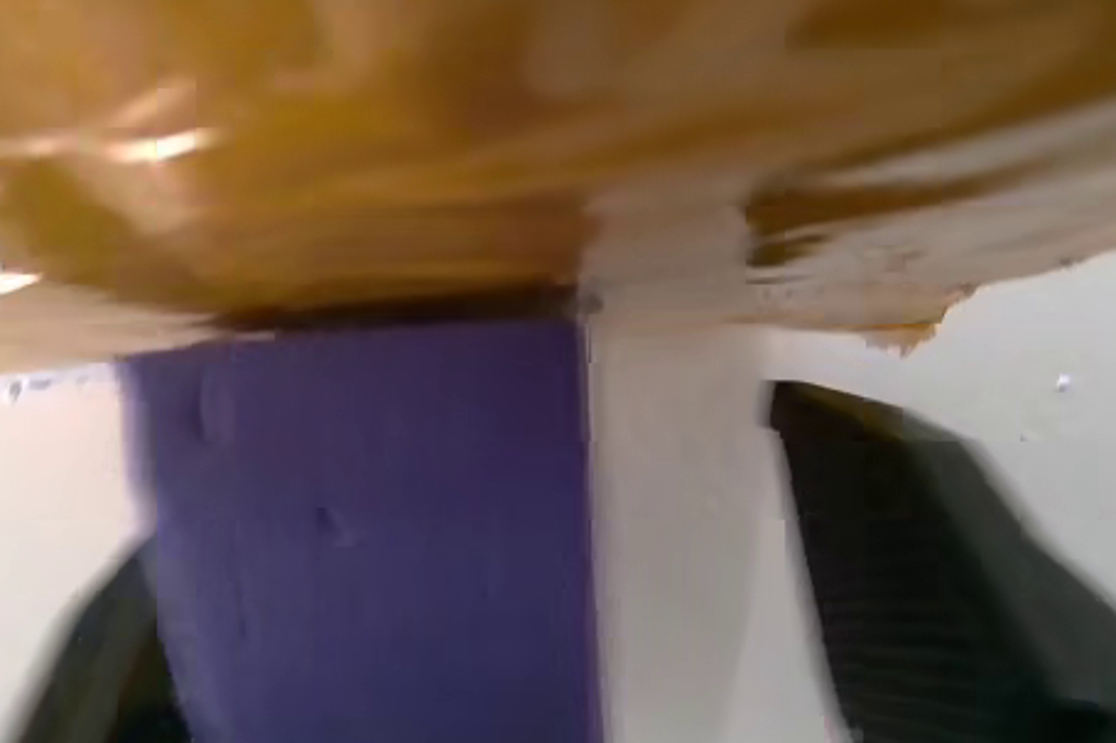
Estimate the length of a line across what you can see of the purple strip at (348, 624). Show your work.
Physical size ≈ 2.8 cm
Endpoints: (162, 634), (591, 613)
Size in the image = √((591 − 162)² + (634 − 613)²) = 430 px
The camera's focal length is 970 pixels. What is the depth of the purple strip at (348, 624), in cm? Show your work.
Depth = focal length × physical size ÷ size in the image = 970 × 2.8 ÷ 430 = 6.3 cm
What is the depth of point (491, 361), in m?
0.06
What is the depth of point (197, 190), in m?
0.06
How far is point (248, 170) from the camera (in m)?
0.06
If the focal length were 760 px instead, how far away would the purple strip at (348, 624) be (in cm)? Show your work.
Depth = focal length × physical size ÷ size in the image = 760 × 2.8 ÷ 430 = 4.9 cm
